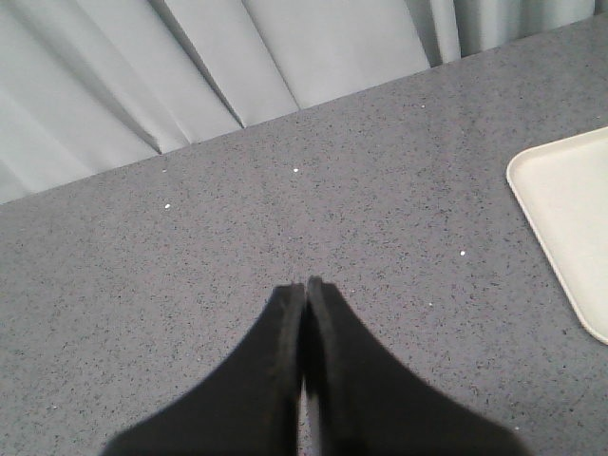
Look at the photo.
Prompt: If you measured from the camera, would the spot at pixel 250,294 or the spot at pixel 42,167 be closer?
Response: the spot at pixel 250,294

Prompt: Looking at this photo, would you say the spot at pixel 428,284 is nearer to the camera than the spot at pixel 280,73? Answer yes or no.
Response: yes

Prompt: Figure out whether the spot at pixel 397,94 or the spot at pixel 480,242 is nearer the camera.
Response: the spot at pixel 480,242

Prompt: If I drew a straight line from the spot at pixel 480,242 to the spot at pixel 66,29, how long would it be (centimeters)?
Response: 52.9 centimeters

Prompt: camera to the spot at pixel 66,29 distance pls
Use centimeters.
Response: 56.4 centimeters

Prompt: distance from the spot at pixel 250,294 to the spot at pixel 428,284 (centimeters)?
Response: 18.8 centimeters

